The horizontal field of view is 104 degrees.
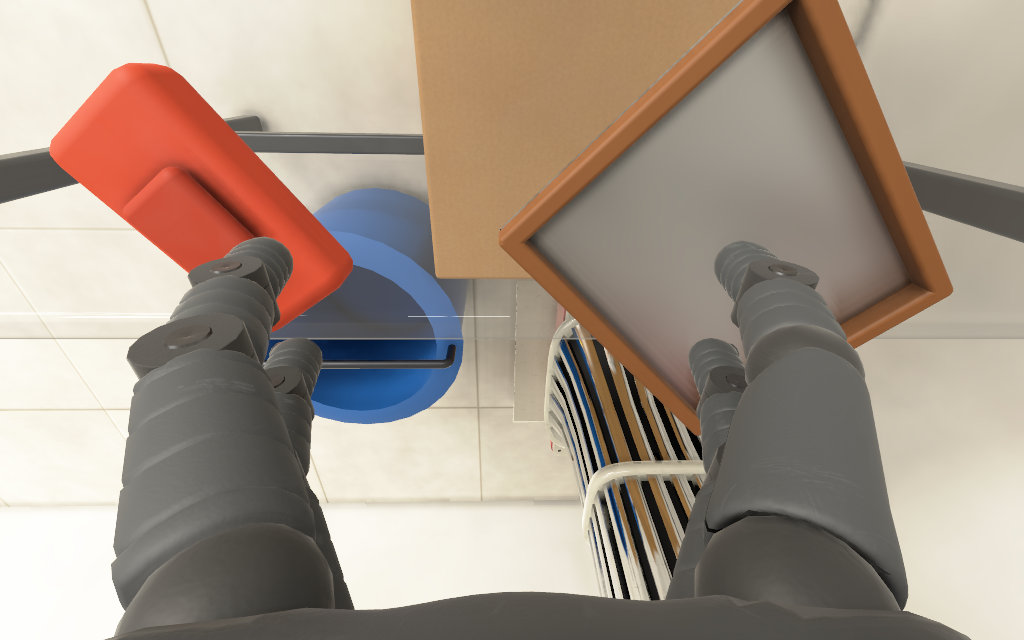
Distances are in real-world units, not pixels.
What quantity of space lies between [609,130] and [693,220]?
7.6 cm

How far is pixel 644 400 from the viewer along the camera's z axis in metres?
0.759

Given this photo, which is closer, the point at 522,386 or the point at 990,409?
the point at 990,409

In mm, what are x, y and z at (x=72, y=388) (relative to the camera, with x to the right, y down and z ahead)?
(-1357, 211, 1238)

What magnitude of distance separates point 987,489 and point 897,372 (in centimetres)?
20.8

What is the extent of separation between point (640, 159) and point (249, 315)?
201 millimetres

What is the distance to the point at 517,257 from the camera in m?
0.228

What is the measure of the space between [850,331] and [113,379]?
1739mm

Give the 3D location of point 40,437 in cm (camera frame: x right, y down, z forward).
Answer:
(-158.0, 39.4, 134.3)

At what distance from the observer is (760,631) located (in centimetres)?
3.3

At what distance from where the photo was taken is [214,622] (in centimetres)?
3.4

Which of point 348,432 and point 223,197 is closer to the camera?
point 223,197

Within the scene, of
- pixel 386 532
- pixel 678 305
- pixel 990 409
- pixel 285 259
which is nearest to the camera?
pixel 285 259

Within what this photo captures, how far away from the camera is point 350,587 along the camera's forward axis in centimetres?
131.1

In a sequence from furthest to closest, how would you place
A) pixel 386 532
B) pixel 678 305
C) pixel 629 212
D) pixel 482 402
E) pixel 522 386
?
1. pixel 386 532
2. pixel 482 402
3. pixel 522 386
4. pixel 678 305
5. pixel 629 212

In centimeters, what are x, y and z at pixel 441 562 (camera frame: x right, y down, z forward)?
(-24.3, 83.6, 138.3)

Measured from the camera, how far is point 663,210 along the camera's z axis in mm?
232

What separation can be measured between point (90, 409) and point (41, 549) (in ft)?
1.968

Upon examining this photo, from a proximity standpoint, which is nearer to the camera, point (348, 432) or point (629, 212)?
point (629, 212)

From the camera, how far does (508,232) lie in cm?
22.1

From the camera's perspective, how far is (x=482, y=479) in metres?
1.514

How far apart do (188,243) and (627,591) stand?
599 millimetres

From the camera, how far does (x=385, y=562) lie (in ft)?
4.526
